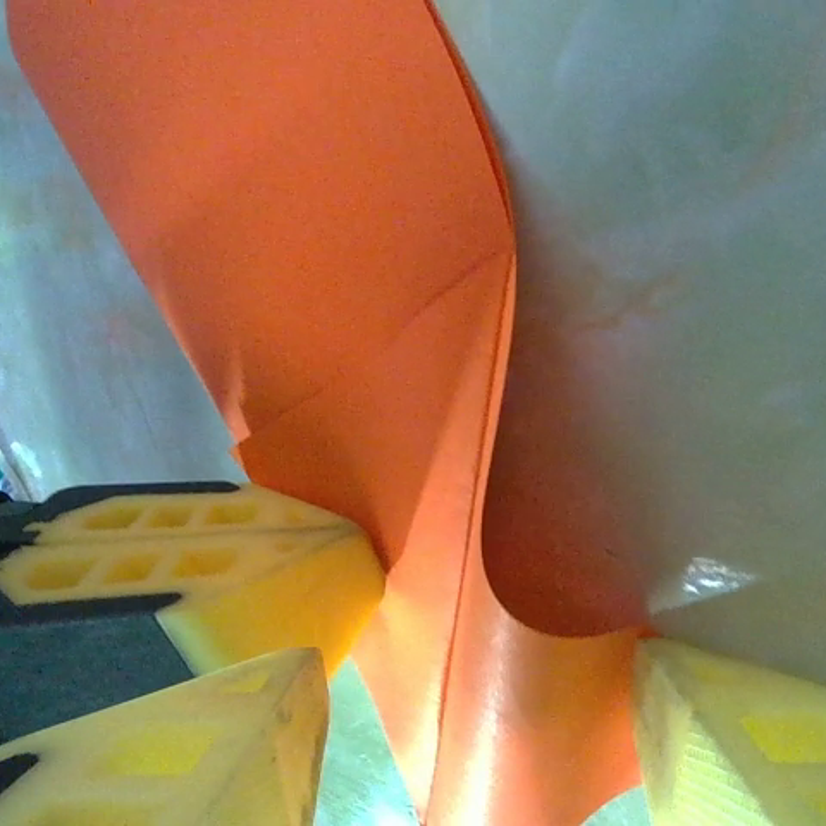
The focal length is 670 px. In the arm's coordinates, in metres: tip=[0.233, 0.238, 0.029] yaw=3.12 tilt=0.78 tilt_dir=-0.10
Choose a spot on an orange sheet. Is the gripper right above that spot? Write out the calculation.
Orange sheet: at (286, 162)
Where the gripper would land: (547, 623)
Offset right in the picture ≈ -0.055 m
Offset up in the picture ≈ 0.067 m
Picture right, in the arm's axes = (cos(yaw), sin(yaw)) = (cos(3.12), sin(3.12)) = (-1.000, 0.022)
Picture up, in the arm's axes = (-sin(yaw), cos(yaw)) = (-0.022, -1.000)
Move = offset right × picture right + offset up × picture up = -0.055 × (-1.000, 0.022) + 0.067 × (-0.022, -1.000) = (0.054, -0.068) m
New position = tip + move = (0.233, 0.238) + (0.054, -0.068) = (0.287, 0.170) m
Distance to move = √(0.054² + (-0.068)²) = 0.087 m
Lined up (within 0.02 m)? 0.087 ≥ 0.02, so no
